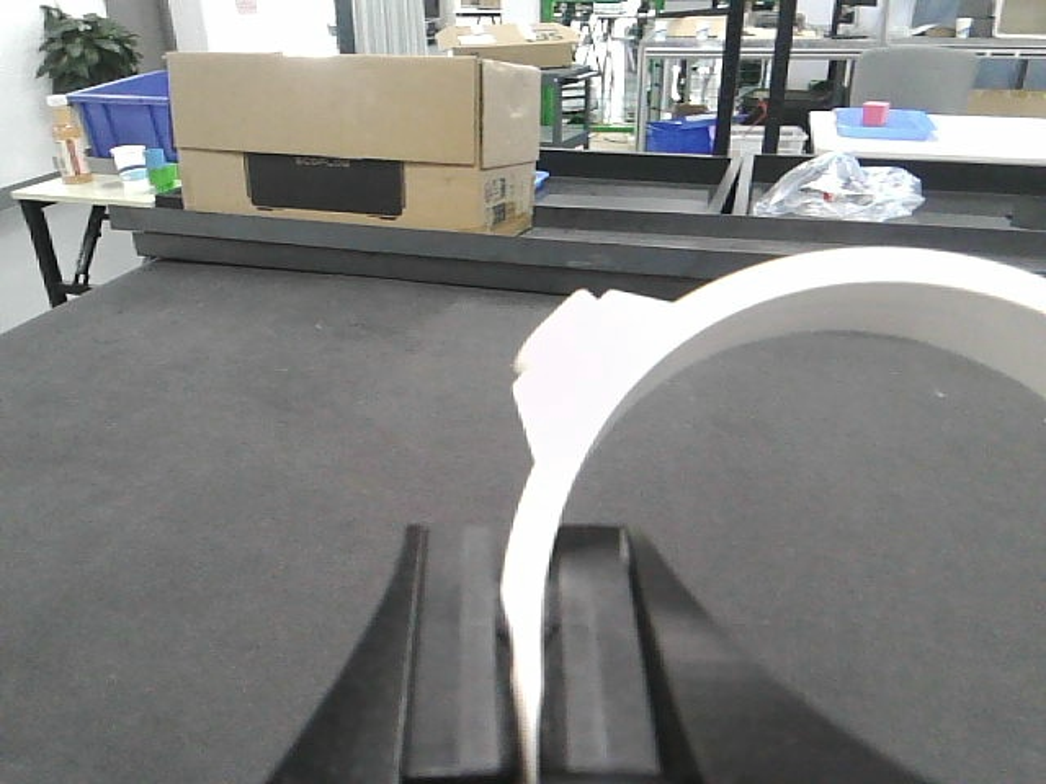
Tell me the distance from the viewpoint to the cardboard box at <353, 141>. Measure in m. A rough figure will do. 1.09 meters
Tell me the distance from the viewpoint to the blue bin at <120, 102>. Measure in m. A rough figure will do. 1.85 meters
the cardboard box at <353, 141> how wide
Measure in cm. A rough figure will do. 22 centimeters
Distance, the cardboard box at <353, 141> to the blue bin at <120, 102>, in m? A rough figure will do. 1.06 meters
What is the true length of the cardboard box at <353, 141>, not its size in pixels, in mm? 523 millimeters
